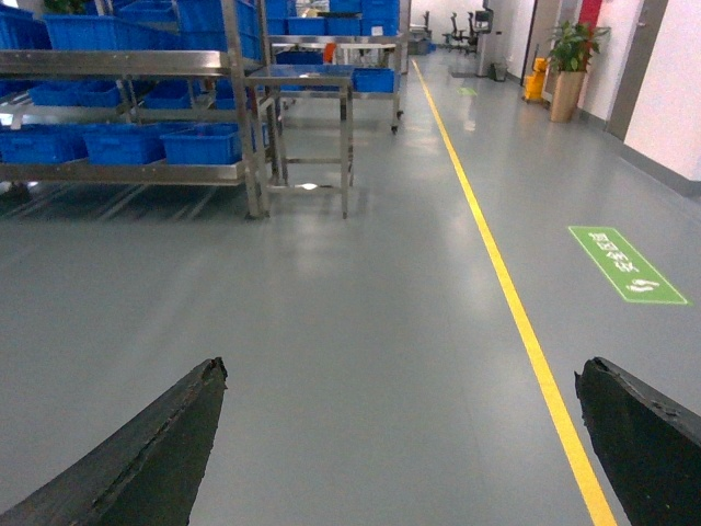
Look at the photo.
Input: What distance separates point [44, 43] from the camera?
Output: It's 222.1 centimetres away.
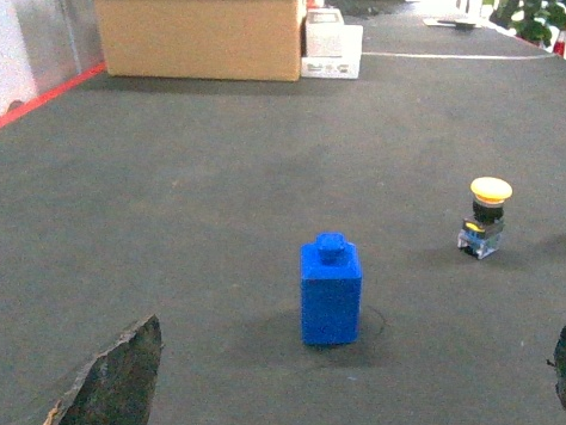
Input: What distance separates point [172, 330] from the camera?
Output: It's 41.9 centimetres away.
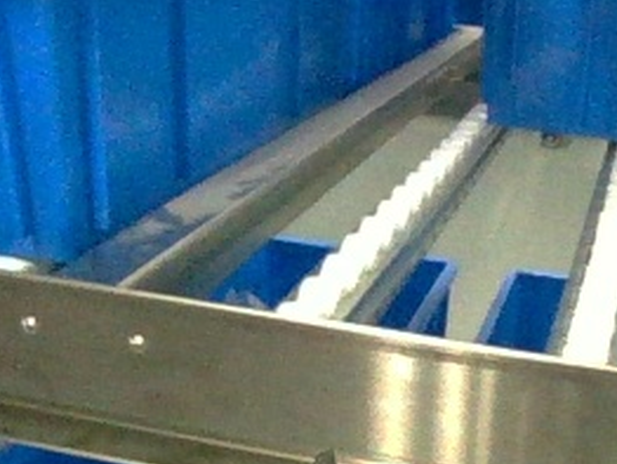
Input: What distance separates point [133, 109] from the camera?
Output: It's 56.8 centimetres away.
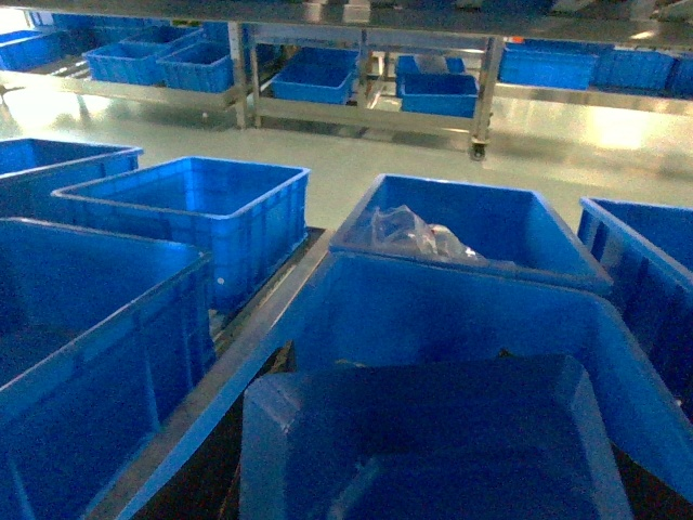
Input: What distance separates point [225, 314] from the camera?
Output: It's 69.8 centimetres away.
